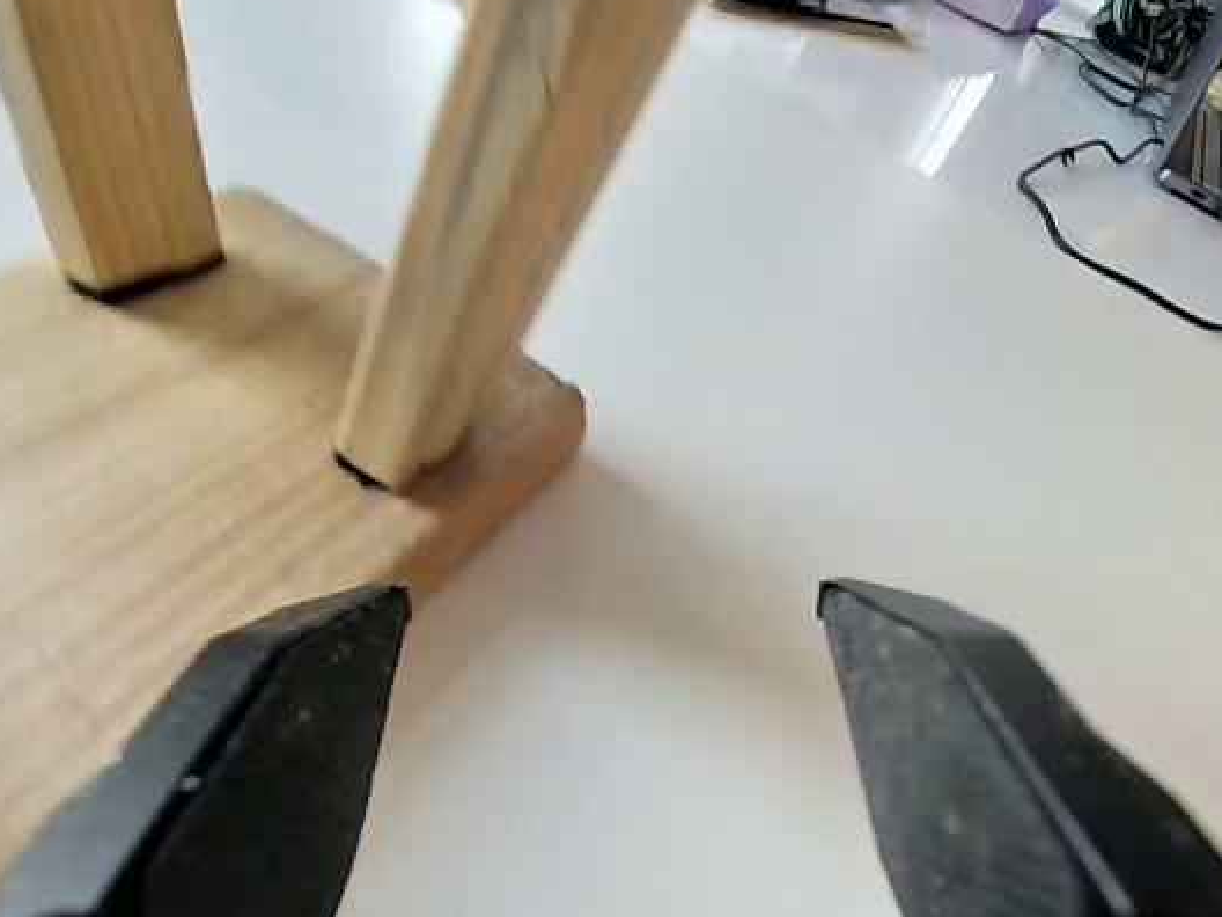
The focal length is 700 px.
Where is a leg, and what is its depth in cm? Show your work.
Pixel: (84, 42)
Edges: (19, 137), (187, 86)
Span in the image = sqrt((187 - 19)^2 + (137 - 86)^2) = 176 px
True span: about 3.6 cm
Depth = focal length * true span / span in the image = 700 * 3.6 / 176 = 14.3 cm
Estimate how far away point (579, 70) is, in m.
0.097
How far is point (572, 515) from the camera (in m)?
0.196
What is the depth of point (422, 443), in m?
0.155
